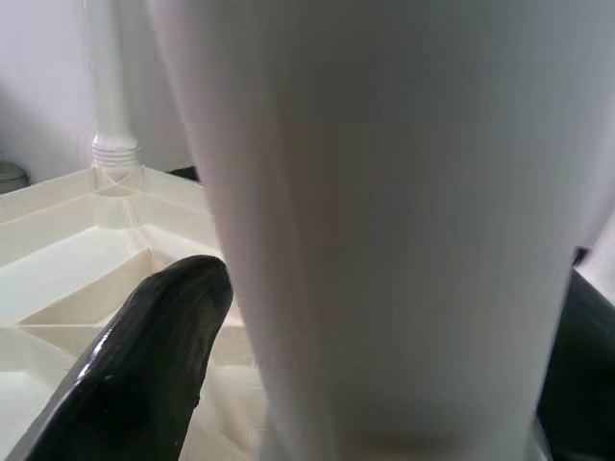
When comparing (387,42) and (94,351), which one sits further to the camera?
(94,351)

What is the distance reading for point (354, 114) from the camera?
4.3 cm

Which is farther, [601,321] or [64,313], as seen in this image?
[64,313]

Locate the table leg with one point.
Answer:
(385, 221)

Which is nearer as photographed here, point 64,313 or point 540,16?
point 540,16

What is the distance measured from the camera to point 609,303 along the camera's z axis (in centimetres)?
6.5

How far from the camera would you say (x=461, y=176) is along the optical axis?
0.046m

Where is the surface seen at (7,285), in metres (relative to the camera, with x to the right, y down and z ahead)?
(-0.233, 0.046, 0.298)

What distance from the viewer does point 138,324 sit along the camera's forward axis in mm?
63

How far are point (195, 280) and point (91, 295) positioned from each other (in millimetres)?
267

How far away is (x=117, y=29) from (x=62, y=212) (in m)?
0.187

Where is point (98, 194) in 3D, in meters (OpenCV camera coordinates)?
(-0.219, -0.033, 0.401)

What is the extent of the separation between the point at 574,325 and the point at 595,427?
0.015 metres

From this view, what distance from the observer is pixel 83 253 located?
34.8cm

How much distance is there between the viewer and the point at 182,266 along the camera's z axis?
8.0cm

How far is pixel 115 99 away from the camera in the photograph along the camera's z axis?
1.283 feet

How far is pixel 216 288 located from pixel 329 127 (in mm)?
50

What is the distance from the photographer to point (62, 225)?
36.8 centimetres
